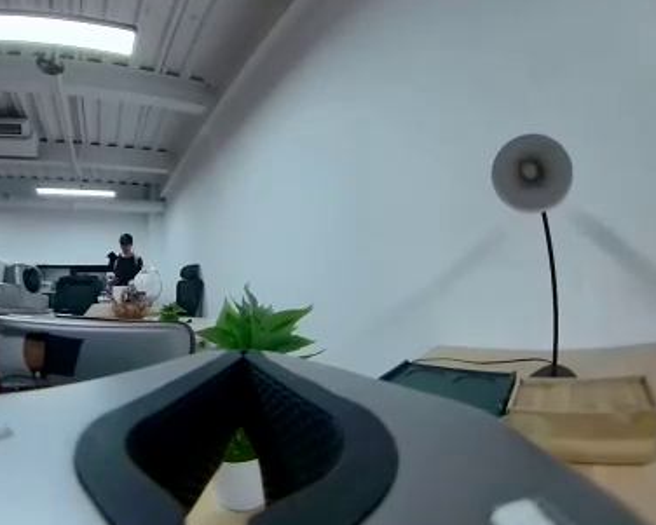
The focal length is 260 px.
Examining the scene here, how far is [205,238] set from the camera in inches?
95.14

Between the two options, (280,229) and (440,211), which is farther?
(280,229)

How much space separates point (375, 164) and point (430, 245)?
0.377 m

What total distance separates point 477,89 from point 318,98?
766 mm

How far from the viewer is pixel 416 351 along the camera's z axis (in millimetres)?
989

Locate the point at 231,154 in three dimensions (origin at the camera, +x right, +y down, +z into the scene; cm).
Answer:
(-75.1, -87.7, 191.1)

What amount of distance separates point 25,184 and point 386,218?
5159 mm

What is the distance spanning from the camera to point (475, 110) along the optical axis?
0.753 meters

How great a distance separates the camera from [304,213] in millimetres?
1374

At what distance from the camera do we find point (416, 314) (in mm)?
986

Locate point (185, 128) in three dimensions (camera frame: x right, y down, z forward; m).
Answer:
(-1.580, -1.562, 2.488)

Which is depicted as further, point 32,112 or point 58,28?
point 32,112

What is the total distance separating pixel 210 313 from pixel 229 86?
6.901 feet

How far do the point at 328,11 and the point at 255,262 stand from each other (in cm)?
157.8

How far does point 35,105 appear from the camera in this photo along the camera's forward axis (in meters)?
1.260

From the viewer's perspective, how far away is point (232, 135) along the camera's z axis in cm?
187.7

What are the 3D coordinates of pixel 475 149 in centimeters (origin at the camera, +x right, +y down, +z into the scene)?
(47.7, -33.1, 78.0)

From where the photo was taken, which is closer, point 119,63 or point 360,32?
point 360,32

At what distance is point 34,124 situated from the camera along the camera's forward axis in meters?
1.471

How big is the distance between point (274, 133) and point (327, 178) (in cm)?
56.0

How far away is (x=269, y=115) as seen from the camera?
1508 millimetres
